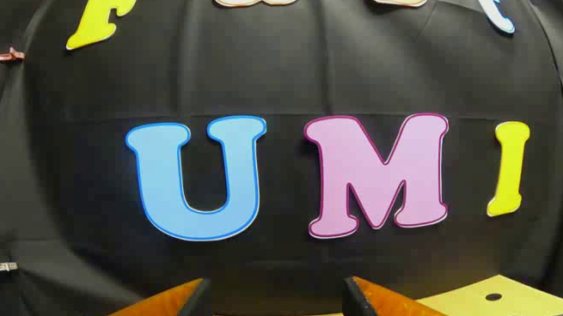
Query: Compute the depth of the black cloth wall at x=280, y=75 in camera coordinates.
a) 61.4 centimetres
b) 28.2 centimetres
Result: a)
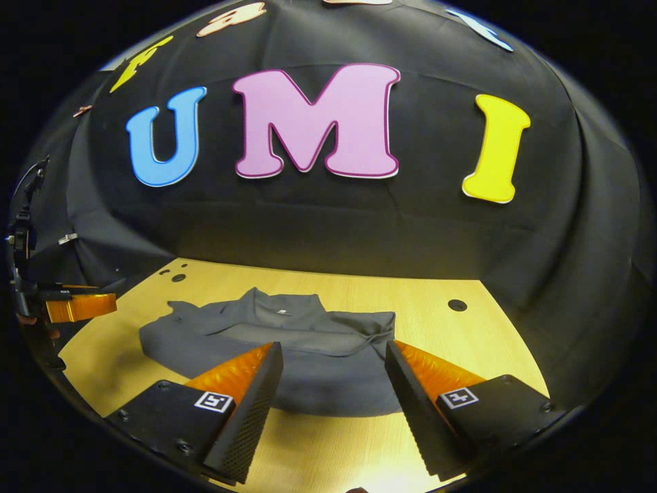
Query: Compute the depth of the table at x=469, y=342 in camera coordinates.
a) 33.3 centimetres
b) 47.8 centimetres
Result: a)
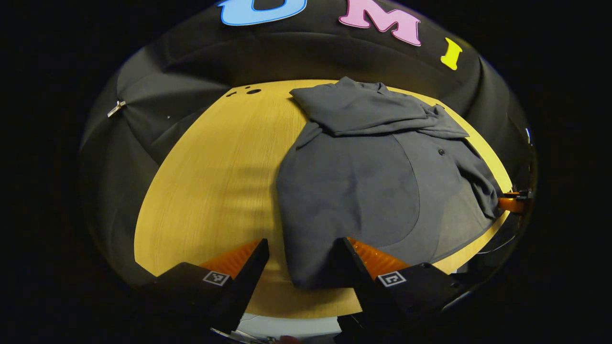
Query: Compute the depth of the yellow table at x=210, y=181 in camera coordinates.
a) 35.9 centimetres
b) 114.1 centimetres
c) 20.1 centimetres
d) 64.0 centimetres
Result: c)
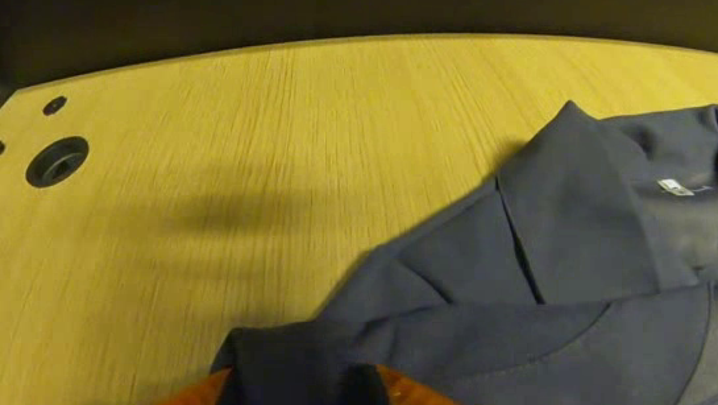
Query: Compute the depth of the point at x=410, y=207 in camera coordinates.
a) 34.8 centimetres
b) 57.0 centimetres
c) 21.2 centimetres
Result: c)
